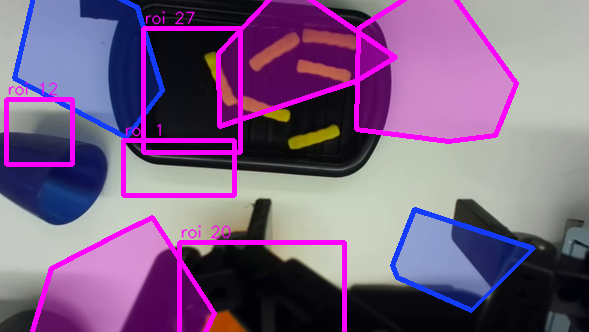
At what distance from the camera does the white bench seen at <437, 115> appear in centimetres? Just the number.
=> 35.6
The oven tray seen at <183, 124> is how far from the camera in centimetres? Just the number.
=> 34.6
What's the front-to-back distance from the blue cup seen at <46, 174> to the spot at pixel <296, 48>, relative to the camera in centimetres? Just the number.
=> 6.3
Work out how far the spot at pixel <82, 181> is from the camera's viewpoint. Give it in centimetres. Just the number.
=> 34.5
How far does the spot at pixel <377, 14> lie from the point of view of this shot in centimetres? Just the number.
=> 33.3
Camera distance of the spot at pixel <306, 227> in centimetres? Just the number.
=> 37.1
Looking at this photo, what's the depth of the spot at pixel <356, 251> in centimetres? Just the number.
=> 38.0
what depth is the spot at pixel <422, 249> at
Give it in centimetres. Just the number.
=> 38.4
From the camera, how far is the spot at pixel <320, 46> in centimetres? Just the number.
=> 33.5
